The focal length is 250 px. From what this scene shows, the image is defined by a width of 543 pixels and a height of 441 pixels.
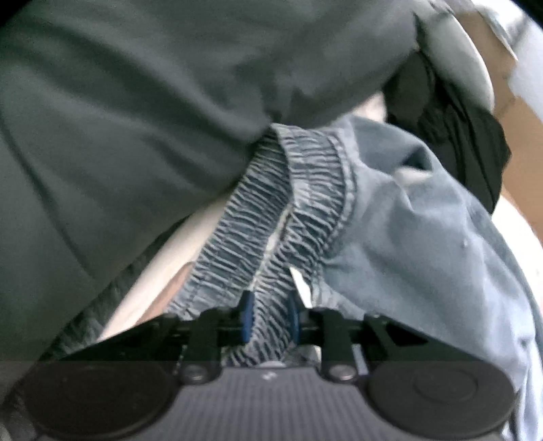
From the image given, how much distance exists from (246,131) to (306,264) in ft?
0.297

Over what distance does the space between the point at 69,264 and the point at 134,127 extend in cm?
7.5

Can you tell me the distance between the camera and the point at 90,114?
0.255ft

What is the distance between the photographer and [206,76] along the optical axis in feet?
0.361

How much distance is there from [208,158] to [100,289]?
0.105 m

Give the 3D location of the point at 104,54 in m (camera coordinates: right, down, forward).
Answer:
(-0.068, -0.074, 0.065)

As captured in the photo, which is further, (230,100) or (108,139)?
(230,100)

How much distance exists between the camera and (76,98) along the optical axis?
0.069 meters

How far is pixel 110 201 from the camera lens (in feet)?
0.344

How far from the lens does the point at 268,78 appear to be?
5.48 inches

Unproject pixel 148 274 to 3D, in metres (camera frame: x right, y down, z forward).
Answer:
(-0.088, 0.028, 0.165)

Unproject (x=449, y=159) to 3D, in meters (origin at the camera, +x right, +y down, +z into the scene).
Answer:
(0.227, -0.097, 0.251)

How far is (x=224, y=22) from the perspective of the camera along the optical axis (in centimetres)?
9.3

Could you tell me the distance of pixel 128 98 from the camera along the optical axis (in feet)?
0.288

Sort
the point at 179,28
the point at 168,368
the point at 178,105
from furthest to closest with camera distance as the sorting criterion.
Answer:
the point at 178,105 → the point at 179,28 → the point at 168,368

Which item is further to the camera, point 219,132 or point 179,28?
point 219,132

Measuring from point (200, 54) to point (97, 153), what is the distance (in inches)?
2.76

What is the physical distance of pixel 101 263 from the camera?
117 millimetres

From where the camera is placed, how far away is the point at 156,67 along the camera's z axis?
0.087 m

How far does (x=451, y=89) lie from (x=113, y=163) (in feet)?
1.324

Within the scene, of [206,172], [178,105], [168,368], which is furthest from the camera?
[206,172]

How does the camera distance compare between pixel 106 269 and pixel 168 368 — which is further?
pixel 106 269

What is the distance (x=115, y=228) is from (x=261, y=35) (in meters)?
0.137
